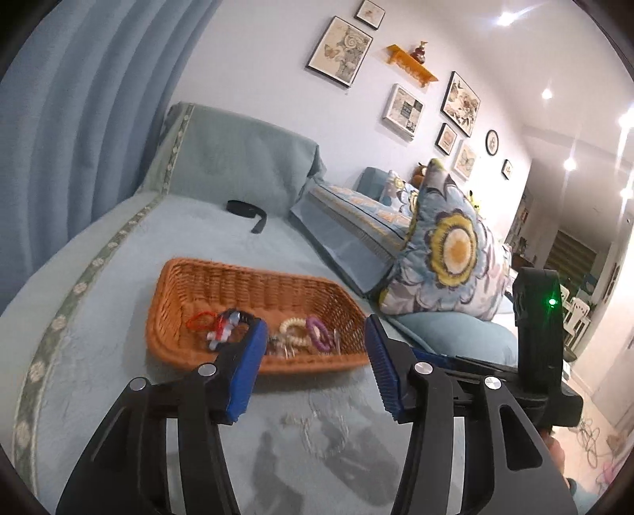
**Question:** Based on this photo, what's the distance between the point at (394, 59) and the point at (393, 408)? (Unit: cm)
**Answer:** 186.3 centimeters

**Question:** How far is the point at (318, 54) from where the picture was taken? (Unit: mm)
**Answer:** 1024 millimeters

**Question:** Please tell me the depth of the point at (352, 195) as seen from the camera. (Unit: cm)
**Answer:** 102.1 centimeters

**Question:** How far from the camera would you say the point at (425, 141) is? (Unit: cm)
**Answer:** 155.8 centimeters

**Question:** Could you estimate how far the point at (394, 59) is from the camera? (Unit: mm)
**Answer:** 1158 millimeters

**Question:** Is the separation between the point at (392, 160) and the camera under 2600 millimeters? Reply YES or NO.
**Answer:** YES

